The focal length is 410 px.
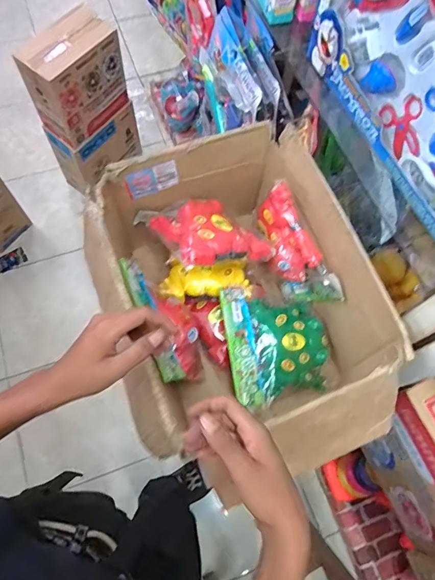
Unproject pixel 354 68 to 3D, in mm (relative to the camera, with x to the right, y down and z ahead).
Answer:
(194, -315, 580)

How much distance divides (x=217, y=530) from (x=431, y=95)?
121.2 centimetres

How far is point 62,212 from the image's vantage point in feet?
5.225

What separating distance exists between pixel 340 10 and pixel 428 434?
0.637m

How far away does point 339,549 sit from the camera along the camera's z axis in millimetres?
1185

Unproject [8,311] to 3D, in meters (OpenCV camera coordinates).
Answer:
(-0.739, 0.077, 1.440)

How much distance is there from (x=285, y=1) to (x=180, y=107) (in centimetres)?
93.6

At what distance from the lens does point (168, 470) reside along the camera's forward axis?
1207 millimetres

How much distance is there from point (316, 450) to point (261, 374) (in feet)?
0.454

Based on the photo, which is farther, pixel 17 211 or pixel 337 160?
pixel 17 211

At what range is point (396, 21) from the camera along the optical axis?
1.635ft

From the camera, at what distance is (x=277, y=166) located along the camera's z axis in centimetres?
69.5

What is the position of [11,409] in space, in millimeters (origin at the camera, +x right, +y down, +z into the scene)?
(-194, 112, 384)

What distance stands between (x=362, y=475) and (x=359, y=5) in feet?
3.439

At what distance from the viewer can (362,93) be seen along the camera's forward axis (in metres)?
0.587

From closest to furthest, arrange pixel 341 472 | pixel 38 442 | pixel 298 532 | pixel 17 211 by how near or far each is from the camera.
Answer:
pixel 298 532 → pixel 341 472 → pixel 38 442 → pixel 17 211

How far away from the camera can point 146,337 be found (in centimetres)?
40.6

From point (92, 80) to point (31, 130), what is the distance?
0.621 m

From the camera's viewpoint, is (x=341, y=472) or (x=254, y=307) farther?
(x=341, y=472)

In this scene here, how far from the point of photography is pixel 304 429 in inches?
19.72

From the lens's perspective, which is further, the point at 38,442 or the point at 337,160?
the point at 38,442

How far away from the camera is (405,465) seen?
0.711 meters

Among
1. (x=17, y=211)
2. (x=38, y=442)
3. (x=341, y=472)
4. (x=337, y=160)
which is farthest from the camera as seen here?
(x=17, y=211)
